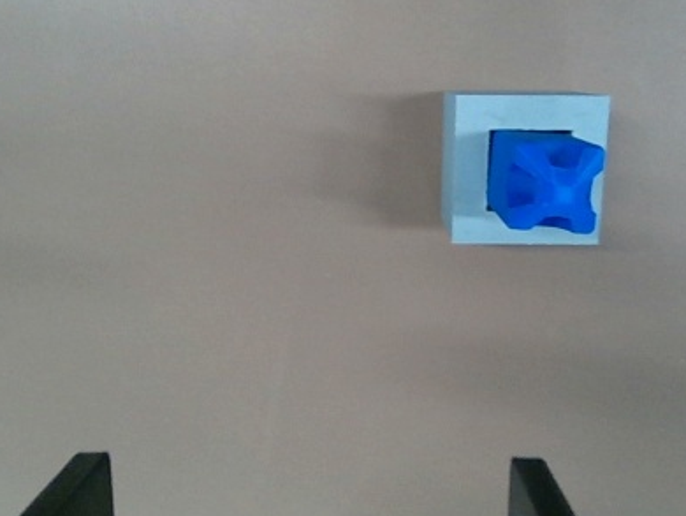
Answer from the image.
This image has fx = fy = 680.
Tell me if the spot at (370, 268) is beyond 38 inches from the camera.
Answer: nope
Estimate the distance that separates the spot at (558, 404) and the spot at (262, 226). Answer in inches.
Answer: 10.5
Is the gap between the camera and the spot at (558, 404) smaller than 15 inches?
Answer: nope
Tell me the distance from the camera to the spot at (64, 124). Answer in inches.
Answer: 19.1
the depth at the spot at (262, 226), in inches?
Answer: 19.7
